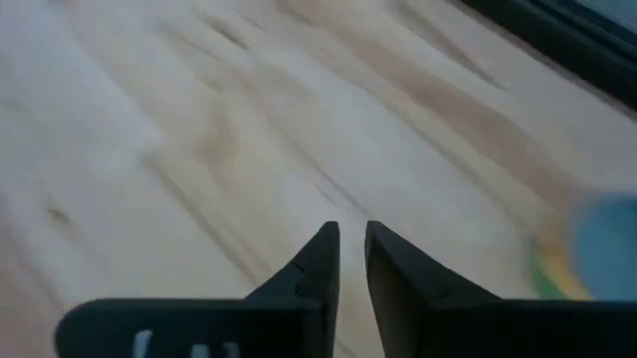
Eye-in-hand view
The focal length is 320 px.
Question: dist pixel 252,280 to pixel 85,120 (centimetres)? No need to be exact.
Answer: About 16 cm.

Question: What's the range from the camera to pixel 262,20 (centimetres)? No need to be exact.
Answer: About 26 cm.

Question: So how far away from us is pixel 405,91 in this picture (centimetres)? No need to be exact.
Answer: About 23 cm.

Question: What depth does the camera see pixel 577,267 at (centimetres)? No need to be exact.
Answer: About 18 cm.

Question: Can you see whether pixel 324,233 or pixel 6,101 is farther from the camera?
Answer: Pixel 6,101.

Question: At what distance from the camera does pixel 85,120 appear (centimetres)? No need to be exact.
Answer: About 22 cm.

Question: Pixel 262,20 and pixel 324,233: distance (centimetres)? No need to be exact.
Answer: About 22 cm.

